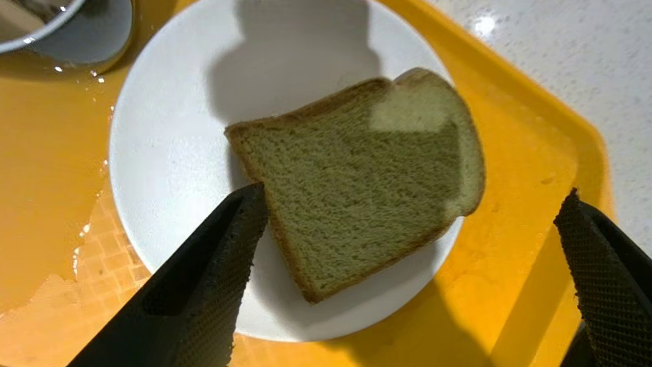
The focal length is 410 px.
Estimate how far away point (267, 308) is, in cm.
22.5
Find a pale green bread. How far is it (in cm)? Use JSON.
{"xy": [359, 185], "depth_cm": 21.0}
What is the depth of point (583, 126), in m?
0.281
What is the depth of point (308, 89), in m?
0.218
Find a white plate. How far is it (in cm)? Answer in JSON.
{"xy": [166, 154], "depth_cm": 20.3}
